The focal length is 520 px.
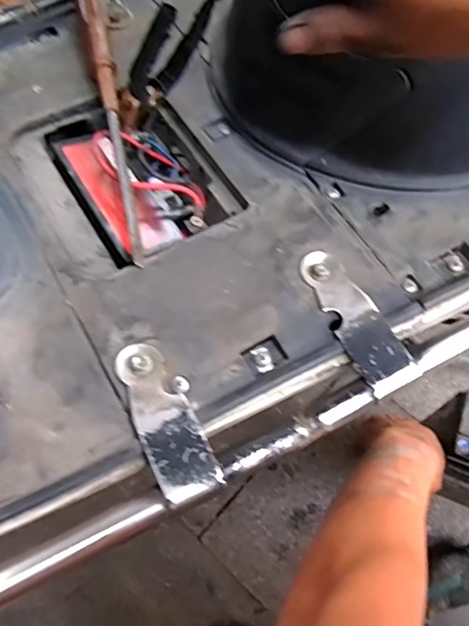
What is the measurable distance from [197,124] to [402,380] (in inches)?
10.58

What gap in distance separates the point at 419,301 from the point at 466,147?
0.419ft

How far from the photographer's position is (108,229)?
408mm

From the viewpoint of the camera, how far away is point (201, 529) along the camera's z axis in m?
0.627

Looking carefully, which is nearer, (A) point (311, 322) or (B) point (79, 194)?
(A) point (311, 322)

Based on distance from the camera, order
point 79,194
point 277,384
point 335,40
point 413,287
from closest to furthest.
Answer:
point 335,40 < point 277,384 < point 413,287 < point 79,194

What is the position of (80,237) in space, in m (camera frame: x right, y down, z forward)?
(-0.119, -0.058, 0.400)

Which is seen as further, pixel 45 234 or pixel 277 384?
pixel 45 234

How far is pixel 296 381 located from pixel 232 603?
1.268ft

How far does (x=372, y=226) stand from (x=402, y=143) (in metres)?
0.068

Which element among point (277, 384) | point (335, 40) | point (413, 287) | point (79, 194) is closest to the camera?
point (335, 40)

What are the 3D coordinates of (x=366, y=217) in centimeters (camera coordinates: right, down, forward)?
(10.3, -7.5, 40.1)

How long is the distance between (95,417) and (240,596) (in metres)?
0.391

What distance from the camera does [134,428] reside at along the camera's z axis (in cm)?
32.4

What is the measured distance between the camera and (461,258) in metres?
0.392

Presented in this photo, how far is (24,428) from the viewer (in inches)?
12.55

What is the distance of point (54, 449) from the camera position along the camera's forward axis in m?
0.314

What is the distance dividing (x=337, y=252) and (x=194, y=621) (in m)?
0.462

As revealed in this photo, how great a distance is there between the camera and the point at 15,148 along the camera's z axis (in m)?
0.432

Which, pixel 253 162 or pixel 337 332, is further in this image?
pixel 253 162

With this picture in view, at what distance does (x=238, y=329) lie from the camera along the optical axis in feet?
1.180

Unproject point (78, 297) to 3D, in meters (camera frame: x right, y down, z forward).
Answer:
(-0.109, -0.011, 0.364)

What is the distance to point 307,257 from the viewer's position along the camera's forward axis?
38.1cm
